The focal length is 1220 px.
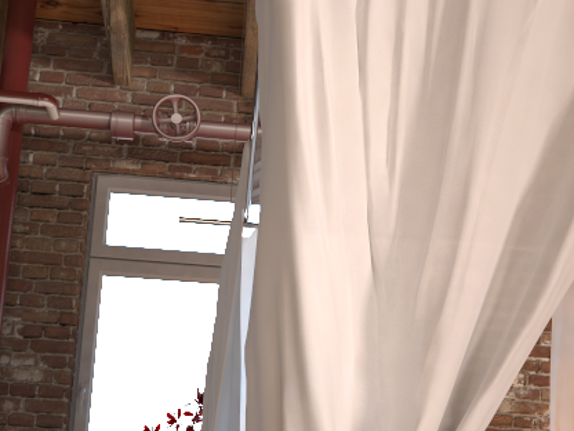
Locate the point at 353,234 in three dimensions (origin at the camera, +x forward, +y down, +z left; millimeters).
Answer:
(2052, 32, -112)

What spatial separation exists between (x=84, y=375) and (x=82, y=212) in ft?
2.44

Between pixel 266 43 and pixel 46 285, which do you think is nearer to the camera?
pixel 266 43

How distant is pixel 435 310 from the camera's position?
6.44 feet

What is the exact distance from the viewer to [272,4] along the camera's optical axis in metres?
2.14

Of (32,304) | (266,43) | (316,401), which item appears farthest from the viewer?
(32,304)

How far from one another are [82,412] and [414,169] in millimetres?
3660

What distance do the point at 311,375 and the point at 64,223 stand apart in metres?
3.87

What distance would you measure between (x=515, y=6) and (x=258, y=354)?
0.74 meters

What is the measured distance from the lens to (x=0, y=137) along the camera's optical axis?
530 cm

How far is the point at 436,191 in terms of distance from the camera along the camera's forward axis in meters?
2.04

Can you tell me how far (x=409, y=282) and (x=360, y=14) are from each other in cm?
47

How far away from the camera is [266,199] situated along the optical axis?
2064mm

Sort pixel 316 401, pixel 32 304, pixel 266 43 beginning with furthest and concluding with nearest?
pixel 32 304 > pixel 266 43 > pixel 316 401

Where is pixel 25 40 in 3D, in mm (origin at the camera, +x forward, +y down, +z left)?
(5601, -761, 1157)

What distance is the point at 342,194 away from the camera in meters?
2.05

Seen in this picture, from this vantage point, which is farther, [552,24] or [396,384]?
[552,24]

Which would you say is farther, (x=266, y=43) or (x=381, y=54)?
(x=266, y=43)

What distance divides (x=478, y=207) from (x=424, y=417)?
36 cm

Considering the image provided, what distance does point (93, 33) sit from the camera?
19.3 feet

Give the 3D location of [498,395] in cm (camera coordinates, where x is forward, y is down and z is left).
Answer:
(198, 30, -35)

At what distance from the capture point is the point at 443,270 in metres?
1.99

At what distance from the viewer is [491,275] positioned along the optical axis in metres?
2.04
